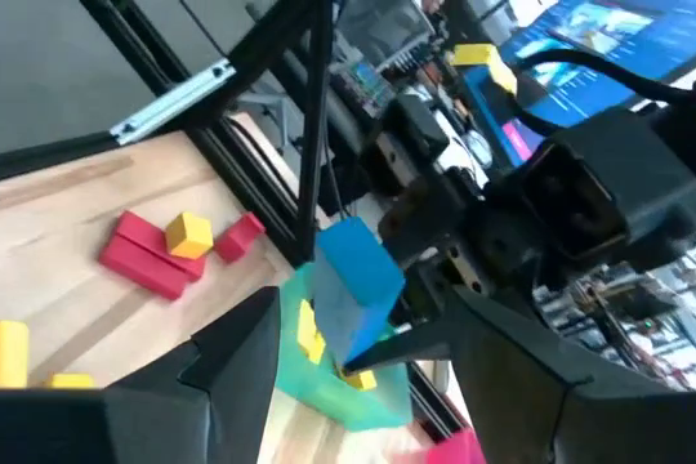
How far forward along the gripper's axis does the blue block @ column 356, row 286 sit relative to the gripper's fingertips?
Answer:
Roughly 1.6 cm
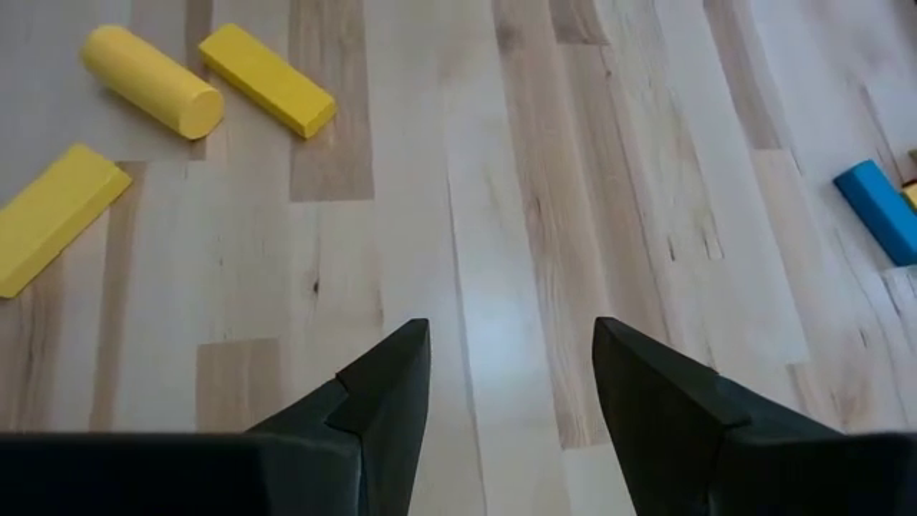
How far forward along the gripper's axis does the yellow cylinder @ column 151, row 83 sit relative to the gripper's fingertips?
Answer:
Roughly 14.9 cm
